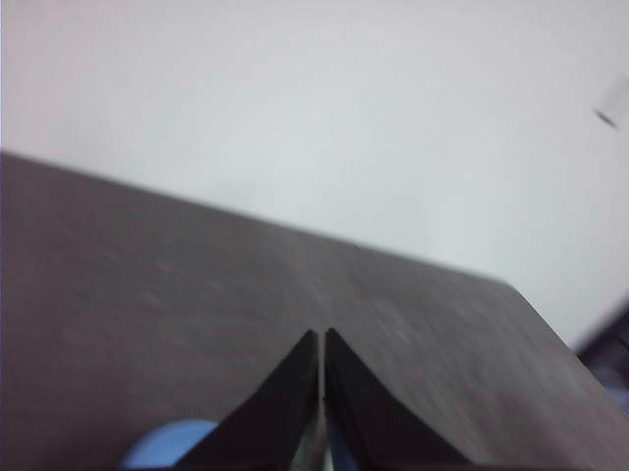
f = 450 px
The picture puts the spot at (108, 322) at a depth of 0.504 metres.
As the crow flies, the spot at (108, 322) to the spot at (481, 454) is 0.526 metres.
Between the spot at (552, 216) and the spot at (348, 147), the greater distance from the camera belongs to the spot at (552, 216).
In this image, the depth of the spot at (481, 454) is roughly 0.632 metres.
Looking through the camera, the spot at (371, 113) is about 0.796 metres away.
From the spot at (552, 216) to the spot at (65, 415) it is 1.105 metres.
